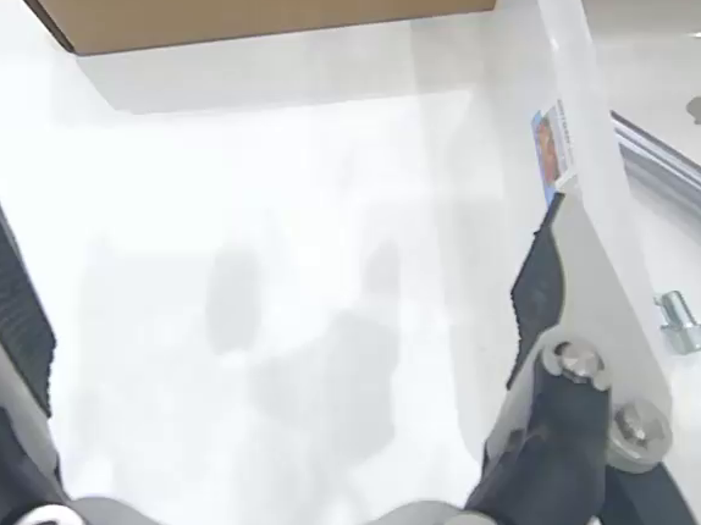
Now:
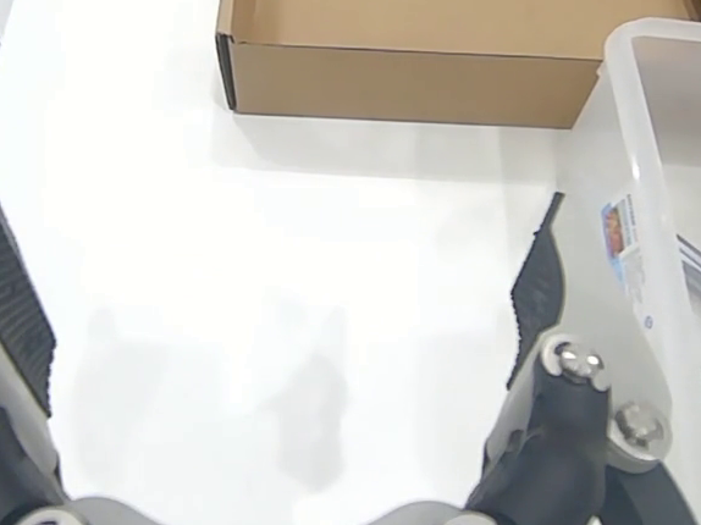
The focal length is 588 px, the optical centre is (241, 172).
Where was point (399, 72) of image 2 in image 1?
out of view
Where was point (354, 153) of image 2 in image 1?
[227, 82]
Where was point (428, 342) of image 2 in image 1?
[333, 310]
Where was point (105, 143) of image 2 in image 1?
out of view
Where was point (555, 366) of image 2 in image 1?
on the gripper
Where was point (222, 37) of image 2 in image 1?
out of view
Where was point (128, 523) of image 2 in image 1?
on the gripper
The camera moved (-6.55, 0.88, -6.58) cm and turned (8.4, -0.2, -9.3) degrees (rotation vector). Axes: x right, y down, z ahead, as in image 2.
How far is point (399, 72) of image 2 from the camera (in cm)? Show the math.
In image 1: out of view, so can't triangulate
Depth by eye ≈ 29.8 cm
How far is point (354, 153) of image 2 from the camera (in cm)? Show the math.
In image 1: (227, 82)
Lens distortion: small
Without the rotation = (227, 82) rotated by (-8.4, 0.2, 9.3) degrees = (237, 168)
Parallax in x = 237 - 354 = -117 px
Pixels from centre = 237 - 241 = -4 px
Depth = (focal length * move right - pixels from centre * move ahead) / parallax = (588 * (-6.55) - (-4) * (-6.58)) / (-117) = (-3851.4 - 26.32) / (-117) = -3877.72 / (-117) = 33.1 cm
